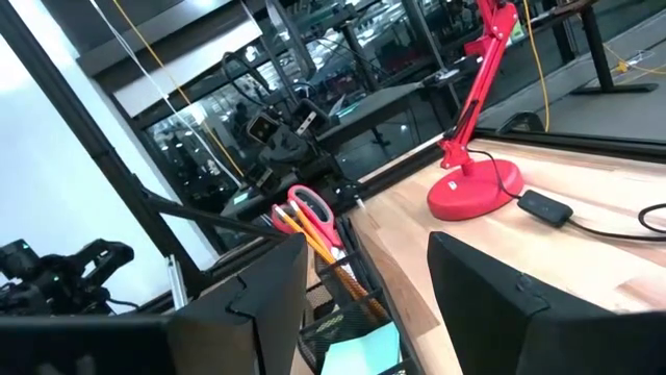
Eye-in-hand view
Along the camera's viewing axis, the spot at pixel (537, 167) is 53 cm out.
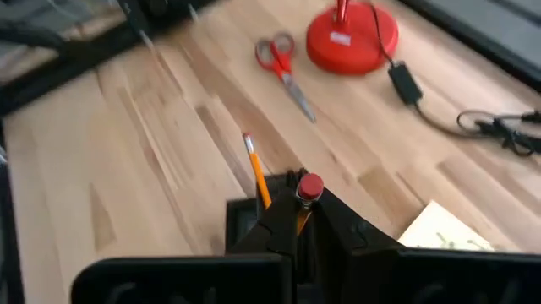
Along the camera's viewing axis, the spot at pixel (83, 17) is 63 cm out.
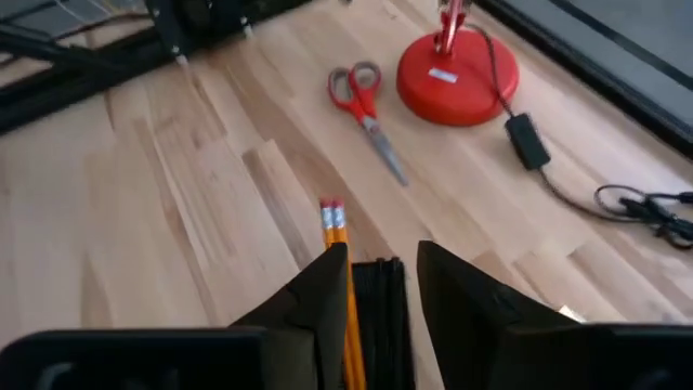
Along the camera's viewing axis, the spot at pixel (99, 103) is 49 cm out.
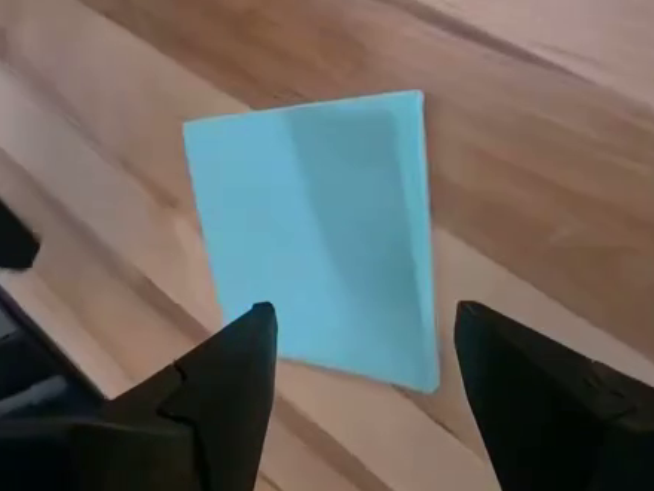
Along the camera's viewing axis, the spot at pixel (263, 5) is 13 cm out.
